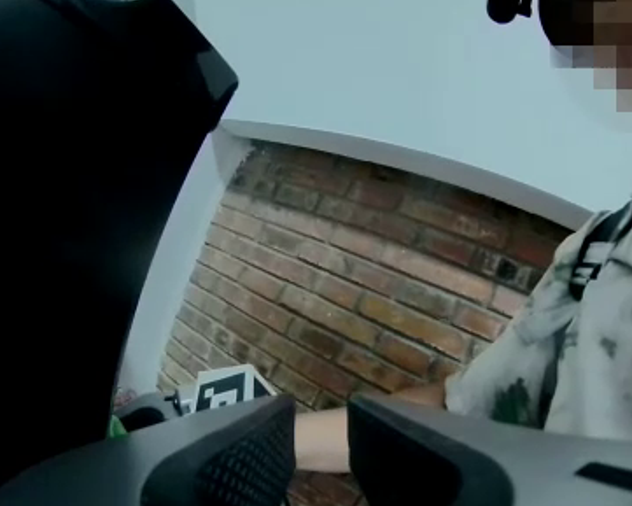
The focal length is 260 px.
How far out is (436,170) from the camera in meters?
0.450

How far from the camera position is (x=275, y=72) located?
528 mm

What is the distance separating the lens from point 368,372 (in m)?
0.510

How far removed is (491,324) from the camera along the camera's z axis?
0.447m

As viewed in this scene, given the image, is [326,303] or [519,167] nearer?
[519,167]

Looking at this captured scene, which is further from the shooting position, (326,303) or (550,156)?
(326,303)

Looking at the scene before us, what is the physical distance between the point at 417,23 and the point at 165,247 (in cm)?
80.1

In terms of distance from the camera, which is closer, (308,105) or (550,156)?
(550,156)

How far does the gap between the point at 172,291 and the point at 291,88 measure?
597 mm

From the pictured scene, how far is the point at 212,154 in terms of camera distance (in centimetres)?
67.2

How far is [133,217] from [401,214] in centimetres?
52.7

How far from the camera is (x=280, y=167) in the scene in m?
0.687

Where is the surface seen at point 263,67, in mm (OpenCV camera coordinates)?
(-124, -434, 543)

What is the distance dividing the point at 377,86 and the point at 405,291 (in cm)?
40.6

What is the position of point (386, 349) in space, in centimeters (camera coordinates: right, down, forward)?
(14.3, 19.7, 50.8)

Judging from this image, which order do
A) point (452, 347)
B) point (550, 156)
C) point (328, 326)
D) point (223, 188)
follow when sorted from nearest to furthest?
point (550, 156)
point (452, 347)
point (328, 326)
point (223, 188)

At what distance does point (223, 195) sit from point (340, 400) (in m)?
0.620

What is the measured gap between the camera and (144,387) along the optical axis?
659 mm

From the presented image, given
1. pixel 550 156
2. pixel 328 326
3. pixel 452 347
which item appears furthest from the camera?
pixel 328 326

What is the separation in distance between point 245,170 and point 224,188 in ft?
0.263

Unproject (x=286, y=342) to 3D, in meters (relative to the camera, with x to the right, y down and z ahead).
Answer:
(-0.069, 0.204, 0.582)

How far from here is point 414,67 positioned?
0.426m

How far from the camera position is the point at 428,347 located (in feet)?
1.578
